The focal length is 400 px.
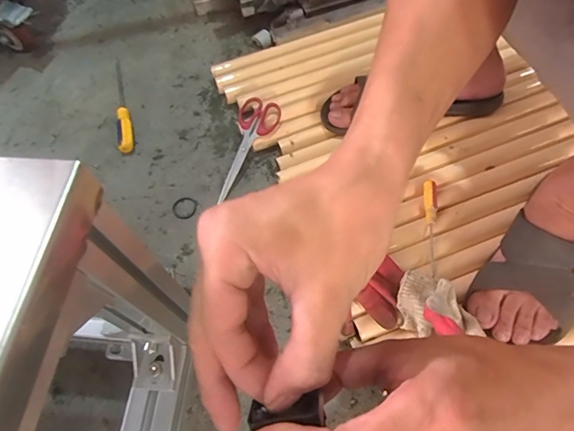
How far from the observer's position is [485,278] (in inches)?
16.82

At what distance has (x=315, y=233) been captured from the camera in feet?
0.552

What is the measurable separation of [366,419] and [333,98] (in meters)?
0.527

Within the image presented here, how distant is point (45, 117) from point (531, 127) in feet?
2.511

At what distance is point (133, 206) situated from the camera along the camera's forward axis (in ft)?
1.915

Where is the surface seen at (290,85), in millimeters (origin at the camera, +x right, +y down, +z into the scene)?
(6, -213, 658)

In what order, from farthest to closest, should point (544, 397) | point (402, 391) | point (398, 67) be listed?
point (398, 67)
point (544, 397)
point (402, 391)

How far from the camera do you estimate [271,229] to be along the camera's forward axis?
166 mm

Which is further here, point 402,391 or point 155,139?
point 155,139

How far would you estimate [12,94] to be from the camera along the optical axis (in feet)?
2.300

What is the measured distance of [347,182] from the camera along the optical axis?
17.8 centimetres

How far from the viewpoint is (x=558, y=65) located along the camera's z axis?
0.367 m

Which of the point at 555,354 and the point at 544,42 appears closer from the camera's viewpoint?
the point at 555,354

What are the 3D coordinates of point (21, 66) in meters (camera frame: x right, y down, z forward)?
(-0.491, -0.276, 0.741)

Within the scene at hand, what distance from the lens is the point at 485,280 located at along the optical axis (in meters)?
0.427

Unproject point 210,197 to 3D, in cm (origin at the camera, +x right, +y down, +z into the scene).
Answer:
(-11.2, -2.6, 58.7)

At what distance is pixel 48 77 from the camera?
0.720m

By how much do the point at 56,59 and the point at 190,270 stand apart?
51.4cm

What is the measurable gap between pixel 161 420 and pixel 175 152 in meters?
0.412

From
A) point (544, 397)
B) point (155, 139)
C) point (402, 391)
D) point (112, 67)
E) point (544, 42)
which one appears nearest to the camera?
point (402, 391)

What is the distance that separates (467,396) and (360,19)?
2.341 feet

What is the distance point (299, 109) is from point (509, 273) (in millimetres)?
376

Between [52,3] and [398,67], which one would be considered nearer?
[398,67]
